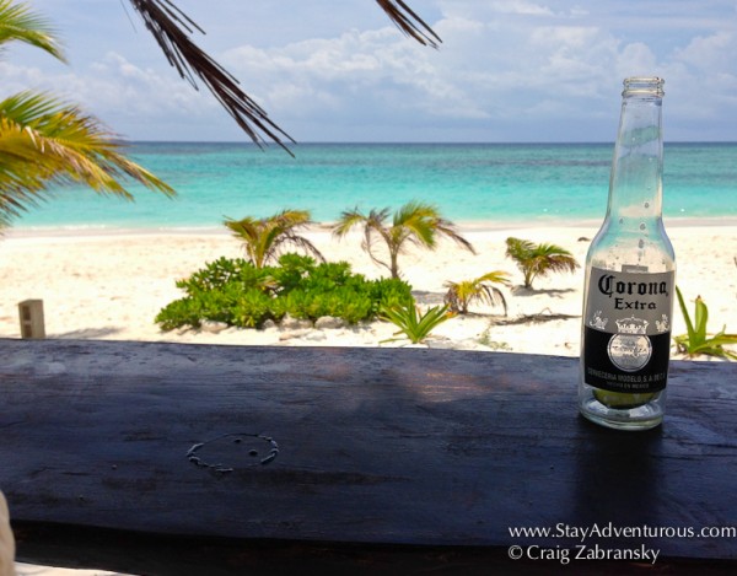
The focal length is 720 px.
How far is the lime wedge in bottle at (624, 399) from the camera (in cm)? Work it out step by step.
Endpoints: (592, 393), (656, 397)
Real size ≈ 8.0 cm
Apparent size = sqrt((656 - 592)^2 + (397 - 393)^2) = 64 px
Distance = focal length * real size / apparent size = 720 * 8.0 / 64 = 90.0 cm
